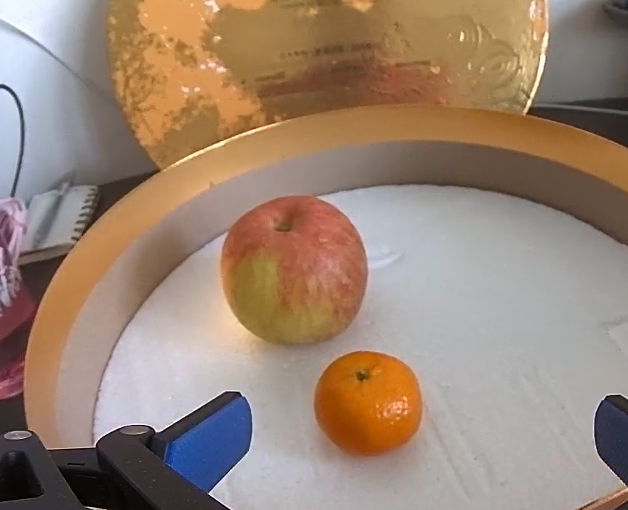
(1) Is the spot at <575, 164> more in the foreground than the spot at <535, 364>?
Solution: No
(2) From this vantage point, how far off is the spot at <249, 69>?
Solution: 408 millimetres
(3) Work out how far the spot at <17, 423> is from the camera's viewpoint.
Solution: 295 millimetres
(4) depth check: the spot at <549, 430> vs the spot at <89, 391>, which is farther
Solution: The spot at <89, 391>
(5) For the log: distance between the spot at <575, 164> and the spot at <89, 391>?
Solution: 340 millimetres
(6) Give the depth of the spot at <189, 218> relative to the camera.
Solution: 369 millimetres
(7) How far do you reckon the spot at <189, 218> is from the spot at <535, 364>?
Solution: 242 millimetres
